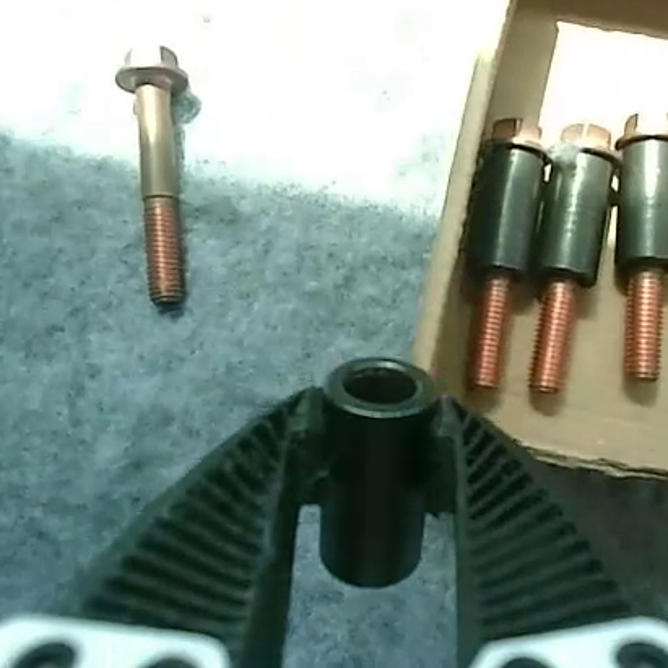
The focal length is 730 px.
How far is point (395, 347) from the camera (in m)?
0.206
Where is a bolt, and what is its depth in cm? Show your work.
Location: (153, 75)
Opposite edges: (147, 48), (184, 292)
Size in the image = √((184 − 147)² + (292 − 48)²) = 247 px
True size ≈ 7.0 cm
Depth = focal length × true size ÷ size in the image = 730 × 7.0 ÷ 247 = 20.7 cm
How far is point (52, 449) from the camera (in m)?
0.197
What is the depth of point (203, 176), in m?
0.217
